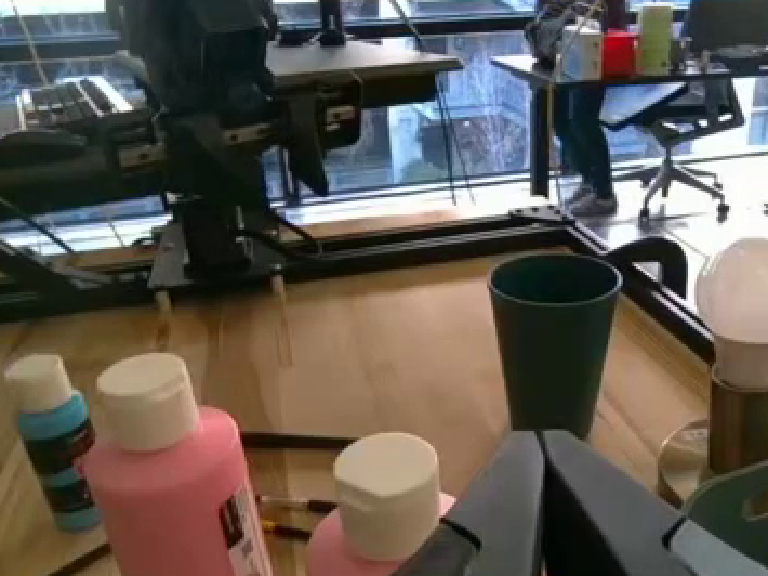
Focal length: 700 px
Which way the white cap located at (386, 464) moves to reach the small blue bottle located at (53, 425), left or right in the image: left.
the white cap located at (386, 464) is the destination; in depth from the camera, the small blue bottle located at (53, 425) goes closer
